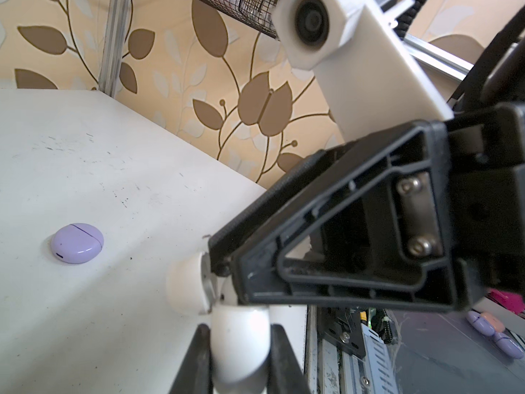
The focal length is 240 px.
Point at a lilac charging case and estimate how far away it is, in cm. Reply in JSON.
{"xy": [78, 240], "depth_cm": 27.0}
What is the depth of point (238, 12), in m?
0.530
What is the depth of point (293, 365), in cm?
7.2
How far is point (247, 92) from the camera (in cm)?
66.1
